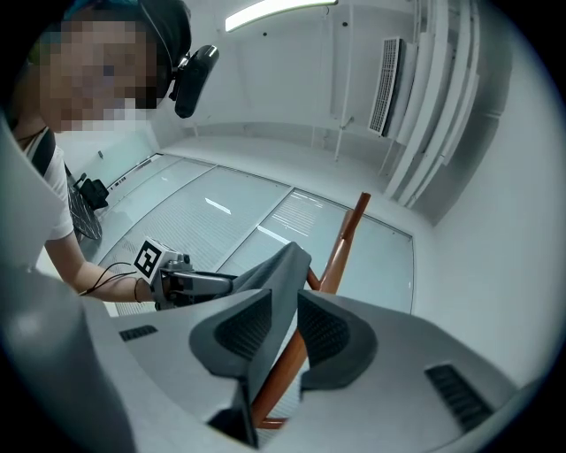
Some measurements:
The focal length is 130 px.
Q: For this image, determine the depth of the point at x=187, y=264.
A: 24.5 centimetres
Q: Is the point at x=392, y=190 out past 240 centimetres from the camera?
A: nope
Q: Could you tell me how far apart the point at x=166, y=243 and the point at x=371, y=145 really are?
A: 223.8 centimetres
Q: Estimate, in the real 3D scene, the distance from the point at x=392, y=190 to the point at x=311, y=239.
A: 89.1 centimetres
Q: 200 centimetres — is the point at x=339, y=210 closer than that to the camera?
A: yep
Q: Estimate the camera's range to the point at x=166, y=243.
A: 77.9 centimetres
